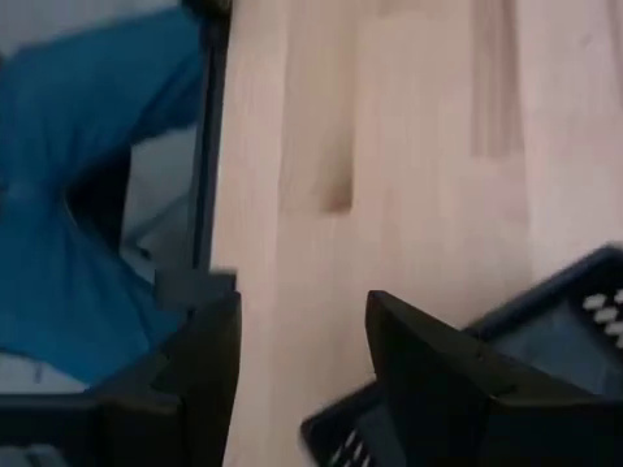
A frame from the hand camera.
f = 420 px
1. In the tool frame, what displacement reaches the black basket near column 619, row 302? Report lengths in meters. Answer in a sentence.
Move the gripper 0.143 m right, 0.034 m down and 0.063 m forward.
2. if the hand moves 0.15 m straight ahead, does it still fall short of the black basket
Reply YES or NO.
NO.
